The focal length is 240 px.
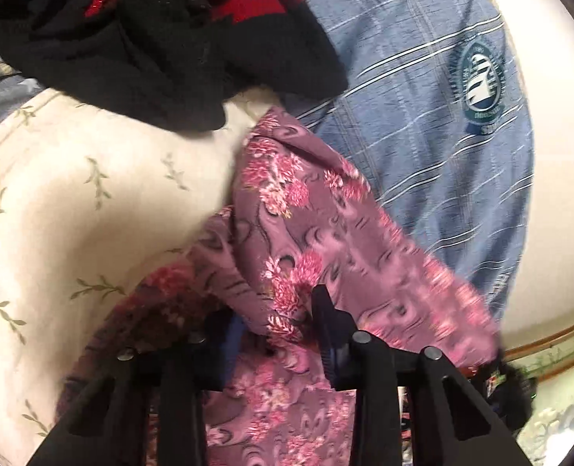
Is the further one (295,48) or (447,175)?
(447,175)

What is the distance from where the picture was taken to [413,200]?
0.999ft

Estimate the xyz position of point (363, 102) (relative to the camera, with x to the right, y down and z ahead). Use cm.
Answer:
(8.4, -14.3, 22.7)

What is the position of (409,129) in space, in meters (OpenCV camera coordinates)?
(0.149, -0.124, 0.244)

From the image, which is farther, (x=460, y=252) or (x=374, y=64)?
(x=460, y=252)

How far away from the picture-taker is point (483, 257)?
377mm

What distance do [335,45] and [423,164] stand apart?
0.185m

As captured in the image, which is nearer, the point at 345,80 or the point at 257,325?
the point at 257,325

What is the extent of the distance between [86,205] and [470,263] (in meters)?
0.560

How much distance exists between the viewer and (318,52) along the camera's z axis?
188 mm

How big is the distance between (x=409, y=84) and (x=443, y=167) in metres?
0.127

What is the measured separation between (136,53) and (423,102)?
0.951 feet

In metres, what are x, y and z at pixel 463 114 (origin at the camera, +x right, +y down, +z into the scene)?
(0.233, -0.155, 0.224)

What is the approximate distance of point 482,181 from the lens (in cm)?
27.9

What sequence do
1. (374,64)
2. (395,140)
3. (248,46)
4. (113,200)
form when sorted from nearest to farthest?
(113,200) < (248,46) < (374,64) < (395,140)

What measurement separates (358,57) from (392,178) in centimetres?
15.7

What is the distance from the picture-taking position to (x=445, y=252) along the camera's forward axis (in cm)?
36.2

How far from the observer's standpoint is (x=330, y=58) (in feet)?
0.629

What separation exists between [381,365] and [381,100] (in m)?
0.260

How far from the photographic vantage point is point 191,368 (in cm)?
6.2

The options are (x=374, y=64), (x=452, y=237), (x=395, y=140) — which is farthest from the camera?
(x=452, y=237)

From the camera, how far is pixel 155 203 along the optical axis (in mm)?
118

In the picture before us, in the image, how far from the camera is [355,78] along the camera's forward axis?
0.210 metres
